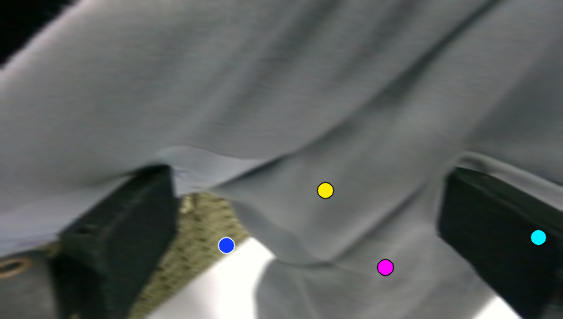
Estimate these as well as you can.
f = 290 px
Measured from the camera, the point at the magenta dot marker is 0.10 m away.
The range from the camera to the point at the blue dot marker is 0.29 m.
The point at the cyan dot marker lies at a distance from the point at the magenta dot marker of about 0.05 m.
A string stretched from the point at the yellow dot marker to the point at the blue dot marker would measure 0.22 m.
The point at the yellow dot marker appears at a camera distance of 0.09 m.
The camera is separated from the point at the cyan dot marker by 0.06 m.
